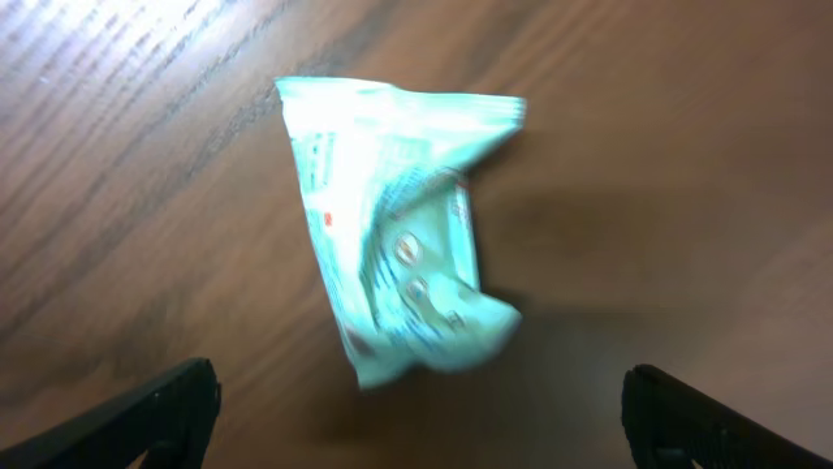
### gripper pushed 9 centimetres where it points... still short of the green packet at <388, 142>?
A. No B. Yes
A

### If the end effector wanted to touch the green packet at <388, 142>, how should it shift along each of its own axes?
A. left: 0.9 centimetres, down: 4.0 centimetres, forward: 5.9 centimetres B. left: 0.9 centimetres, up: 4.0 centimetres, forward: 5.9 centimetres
B

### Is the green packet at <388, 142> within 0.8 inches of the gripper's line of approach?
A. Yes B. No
B

